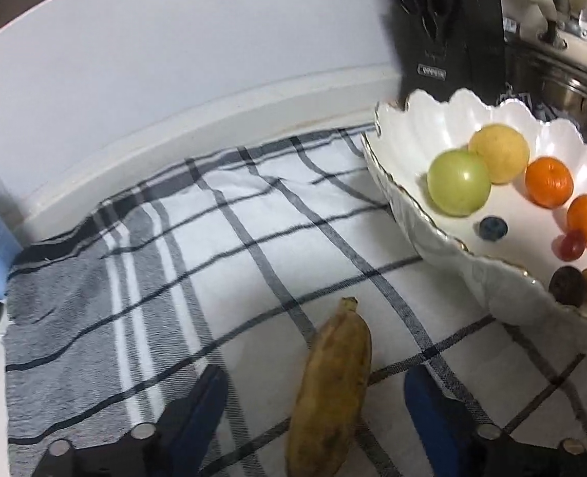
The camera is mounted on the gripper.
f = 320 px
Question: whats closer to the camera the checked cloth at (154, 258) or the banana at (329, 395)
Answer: the banana

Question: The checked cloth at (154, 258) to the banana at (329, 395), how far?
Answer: 17.8 cm

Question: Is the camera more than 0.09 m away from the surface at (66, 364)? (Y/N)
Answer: Y

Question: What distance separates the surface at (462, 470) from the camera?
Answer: 5.2 cm

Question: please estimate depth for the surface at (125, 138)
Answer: 29.4 cm

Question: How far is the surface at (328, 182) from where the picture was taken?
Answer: 27.6 cm

